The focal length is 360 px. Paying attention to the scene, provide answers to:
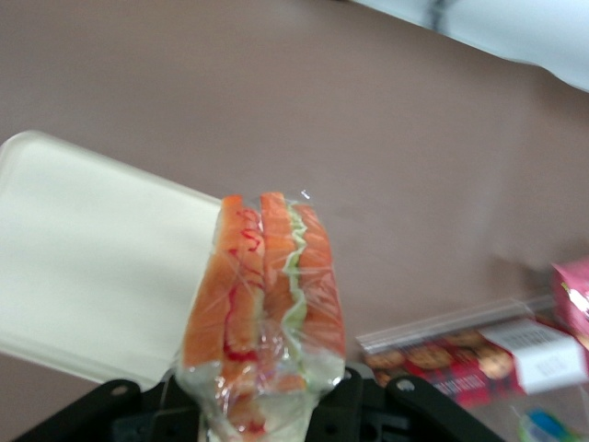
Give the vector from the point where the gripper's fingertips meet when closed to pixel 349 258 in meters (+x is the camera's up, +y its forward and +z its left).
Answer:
(0.004, 0.325, -0.078)

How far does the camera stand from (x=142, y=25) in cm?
47.7

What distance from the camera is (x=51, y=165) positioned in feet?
1.50

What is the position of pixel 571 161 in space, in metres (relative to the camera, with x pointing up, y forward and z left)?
(0.087, 0.510, -0.397)

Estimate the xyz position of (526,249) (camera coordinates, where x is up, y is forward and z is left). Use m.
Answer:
(-0.039, 0.498, -0.323)

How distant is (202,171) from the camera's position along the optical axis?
18.60 inches

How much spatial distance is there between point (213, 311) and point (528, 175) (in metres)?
0.54

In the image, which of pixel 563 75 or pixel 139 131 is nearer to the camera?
pixel 139 131

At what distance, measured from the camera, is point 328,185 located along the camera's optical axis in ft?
1.58

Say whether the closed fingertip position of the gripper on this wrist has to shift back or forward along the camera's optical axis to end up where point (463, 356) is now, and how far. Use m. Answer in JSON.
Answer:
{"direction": "forward", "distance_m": 0.236}

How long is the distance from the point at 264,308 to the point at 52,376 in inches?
19.27

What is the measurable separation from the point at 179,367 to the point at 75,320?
0.44 m

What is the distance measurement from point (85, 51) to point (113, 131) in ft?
0.38

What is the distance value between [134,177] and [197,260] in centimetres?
13.7

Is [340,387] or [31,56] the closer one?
[340,387]

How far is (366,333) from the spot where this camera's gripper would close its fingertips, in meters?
0.35

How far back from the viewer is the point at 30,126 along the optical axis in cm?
46.0

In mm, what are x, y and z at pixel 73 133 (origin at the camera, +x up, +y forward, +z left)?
(117, 463, 297)

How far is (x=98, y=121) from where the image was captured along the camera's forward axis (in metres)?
0.47

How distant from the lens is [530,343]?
387mm

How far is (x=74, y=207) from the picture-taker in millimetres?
458

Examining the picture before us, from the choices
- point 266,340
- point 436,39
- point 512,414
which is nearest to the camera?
point 266,340

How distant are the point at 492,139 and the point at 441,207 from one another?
12.6 centimetres

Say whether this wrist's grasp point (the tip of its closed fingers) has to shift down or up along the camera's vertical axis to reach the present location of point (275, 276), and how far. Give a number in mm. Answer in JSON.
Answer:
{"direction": "up", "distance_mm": 37}

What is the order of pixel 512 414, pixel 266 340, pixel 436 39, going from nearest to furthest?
1. pixel 266 340
2. pixel 512 414
3. pixel 436 39

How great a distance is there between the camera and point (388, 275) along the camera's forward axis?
0.48m

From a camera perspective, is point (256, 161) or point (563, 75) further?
point (563, 75)
